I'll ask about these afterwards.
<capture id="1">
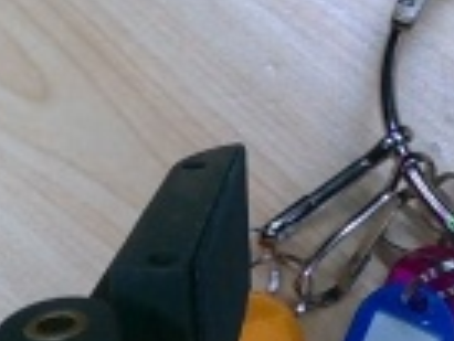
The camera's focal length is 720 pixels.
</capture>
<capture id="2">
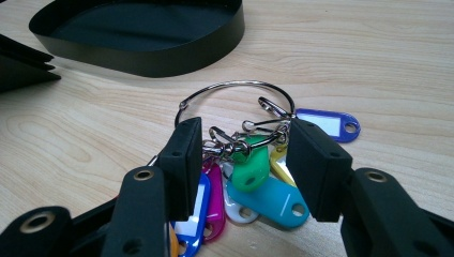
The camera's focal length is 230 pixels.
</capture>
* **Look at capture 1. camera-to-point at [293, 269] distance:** 15 cm
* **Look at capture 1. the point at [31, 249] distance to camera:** 16 cm
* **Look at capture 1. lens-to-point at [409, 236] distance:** 15 cm
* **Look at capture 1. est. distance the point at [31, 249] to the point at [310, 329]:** 6 cm
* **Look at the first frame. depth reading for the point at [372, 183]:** 16 cm
